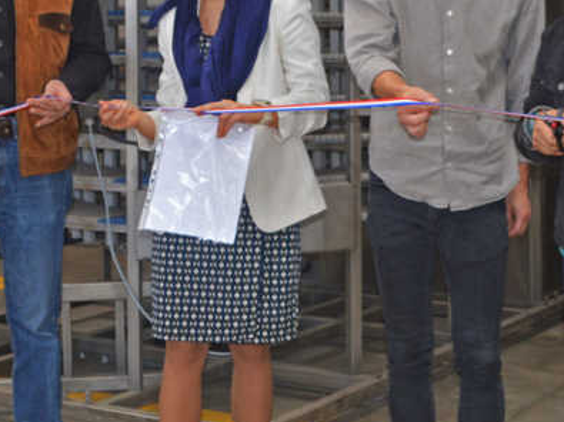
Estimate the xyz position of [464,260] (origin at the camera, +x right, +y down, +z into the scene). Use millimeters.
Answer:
(436, 117, 2932)

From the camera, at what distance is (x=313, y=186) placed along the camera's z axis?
10.7 ft

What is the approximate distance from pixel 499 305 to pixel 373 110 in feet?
1.85

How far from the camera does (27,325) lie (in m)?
3.52

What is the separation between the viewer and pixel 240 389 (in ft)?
10.8

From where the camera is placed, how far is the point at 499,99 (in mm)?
3003

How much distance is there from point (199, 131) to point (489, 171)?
758 millimetres

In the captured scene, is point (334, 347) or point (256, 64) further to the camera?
point (334, 347)

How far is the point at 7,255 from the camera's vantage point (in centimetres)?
350

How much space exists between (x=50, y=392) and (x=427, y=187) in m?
1.31

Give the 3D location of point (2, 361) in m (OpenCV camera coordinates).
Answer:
(-1.15, 0.62, 5.31)

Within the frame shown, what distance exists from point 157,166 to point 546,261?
11.3 ft

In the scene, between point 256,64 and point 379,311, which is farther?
point 379,311

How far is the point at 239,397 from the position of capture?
130 inches

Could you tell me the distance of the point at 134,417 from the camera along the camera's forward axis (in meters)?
4.32

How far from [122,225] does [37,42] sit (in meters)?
1.30

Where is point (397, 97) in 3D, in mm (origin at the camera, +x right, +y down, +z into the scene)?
(267, -261, 2826)

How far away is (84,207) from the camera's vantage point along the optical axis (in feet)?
16.7

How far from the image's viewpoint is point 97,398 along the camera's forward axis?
16.3ft

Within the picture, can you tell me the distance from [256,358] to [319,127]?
625mm
